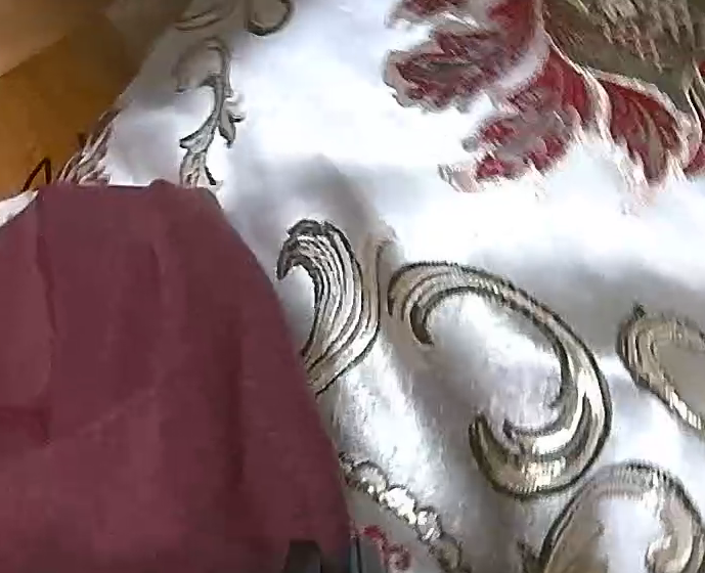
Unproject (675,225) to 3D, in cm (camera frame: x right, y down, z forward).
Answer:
(8.7, -1.8, 19.2)

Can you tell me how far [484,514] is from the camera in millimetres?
184

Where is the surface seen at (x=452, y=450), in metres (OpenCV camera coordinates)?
(0.026, 0.043, 0.194)

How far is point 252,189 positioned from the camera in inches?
10.30

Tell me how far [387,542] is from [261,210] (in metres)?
0.118

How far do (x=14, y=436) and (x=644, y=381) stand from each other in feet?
0.657

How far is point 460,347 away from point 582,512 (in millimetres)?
55

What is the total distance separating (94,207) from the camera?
27.9 cm

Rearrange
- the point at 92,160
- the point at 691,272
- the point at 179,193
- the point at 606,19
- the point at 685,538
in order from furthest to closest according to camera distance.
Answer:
the point at 92,160 → the point at 179,193 → the point at 606,19 → the point at 691,272 → the point at 685,538

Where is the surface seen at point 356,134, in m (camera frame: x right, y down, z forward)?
(0.001, -0.048, 0.238)

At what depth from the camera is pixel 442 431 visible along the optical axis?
7.80 inches

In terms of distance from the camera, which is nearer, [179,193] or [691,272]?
[691,272]

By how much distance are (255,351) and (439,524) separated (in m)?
0.074

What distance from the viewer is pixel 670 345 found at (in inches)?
6.96

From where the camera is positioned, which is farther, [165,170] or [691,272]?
[165,170]

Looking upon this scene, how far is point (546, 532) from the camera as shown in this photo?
0.169 m

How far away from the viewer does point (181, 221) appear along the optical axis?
25.3cm

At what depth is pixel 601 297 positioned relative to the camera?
0.619ft

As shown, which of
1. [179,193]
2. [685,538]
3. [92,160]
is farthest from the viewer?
[92,160]

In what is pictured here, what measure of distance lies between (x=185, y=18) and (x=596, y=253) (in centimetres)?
23.6

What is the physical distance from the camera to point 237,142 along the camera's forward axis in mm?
275

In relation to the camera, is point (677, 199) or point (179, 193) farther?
point (179, 193)

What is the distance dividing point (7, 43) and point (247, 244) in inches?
9.07
